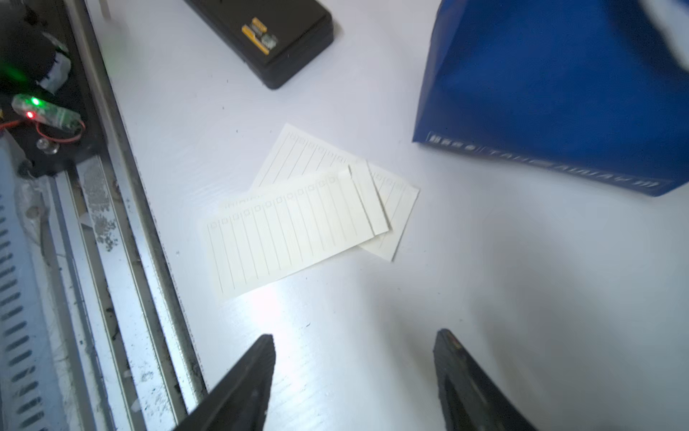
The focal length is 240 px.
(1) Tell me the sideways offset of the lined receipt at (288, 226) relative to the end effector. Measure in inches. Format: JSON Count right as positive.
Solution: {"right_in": -2.2}
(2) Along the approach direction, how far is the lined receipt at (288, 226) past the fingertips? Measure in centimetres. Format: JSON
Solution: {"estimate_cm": 11.7}
